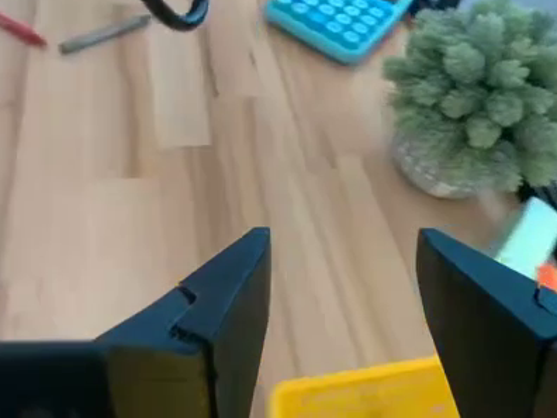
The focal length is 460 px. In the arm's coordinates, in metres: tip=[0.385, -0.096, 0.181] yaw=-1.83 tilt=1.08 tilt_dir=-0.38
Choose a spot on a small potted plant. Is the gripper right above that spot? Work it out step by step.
Small potted plant: pixel (493, 95)
Spot straight below the gripper: (270, 393)
Error right in the image ≈ 0.123 m
Error up in the image ≈ 0.166 m
Image right, in the arm's axes = (cos(yaw), sin(yaw)) = (cos(-1.83), sin(-1.83)) = (-0.256, -0.967)
Image up, in the arm's axes = (-sin(yaw), cos(yaw)) = (0.967, -0.256)
Move = error right × image right + error up × image up = 0.123 × (-0.256, -0.967) + 0.166 × (0.967, -0.256) = (0.129, -0.161) m
Target = tip + move = (0.385, -0.096) + (0.129, -0.161) = (0.514, -0.257) m
Distance to move = √(0.129² + (-0.161)²) = 0.206 m
Lined up (within 0.02 m)? 0.206 ≥ 0.02, so no
